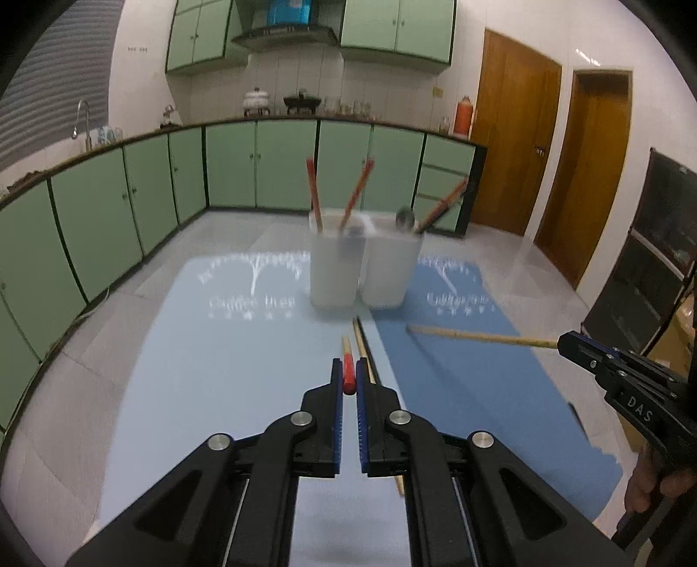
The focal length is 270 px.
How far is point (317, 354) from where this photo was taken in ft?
1.044

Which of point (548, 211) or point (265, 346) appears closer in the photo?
point (265, 346)

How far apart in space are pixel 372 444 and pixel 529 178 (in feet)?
9.691

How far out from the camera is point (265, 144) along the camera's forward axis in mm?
1668

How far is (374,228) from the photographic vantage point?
333 millimetres

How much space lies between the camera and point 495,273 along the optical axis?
1.630 meters

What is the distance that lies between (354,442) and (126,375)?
1.012m

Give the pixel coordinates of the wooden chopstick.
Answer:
[479,337]

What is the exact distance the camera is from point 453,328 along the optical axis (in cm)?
38.1

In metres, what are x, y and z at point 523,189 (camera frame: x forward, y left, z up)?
(2.127, -1.775, 1.092)

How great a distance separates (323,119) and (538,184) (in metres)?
2.182

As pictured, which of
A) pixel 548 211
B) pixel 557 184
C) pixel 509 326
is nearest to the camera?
pixel 509 326

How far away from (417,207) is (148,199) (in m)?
1.865

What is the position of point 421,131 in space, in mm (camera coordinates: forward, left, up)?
(1524, -497, 1126)

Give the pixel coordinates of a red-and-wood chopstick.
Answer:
(347, 371)

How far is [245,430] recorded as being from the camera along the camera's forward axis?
22.7 cm

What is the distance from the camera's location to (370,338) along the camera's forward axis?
1.143 ft

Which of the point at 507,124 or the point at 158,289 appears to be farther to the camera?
the point at 507,124

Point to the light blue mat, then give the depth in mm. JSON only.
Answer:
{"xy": [196, 371], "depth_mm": 270}

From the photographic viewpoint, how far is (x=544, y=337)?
115.5 cm
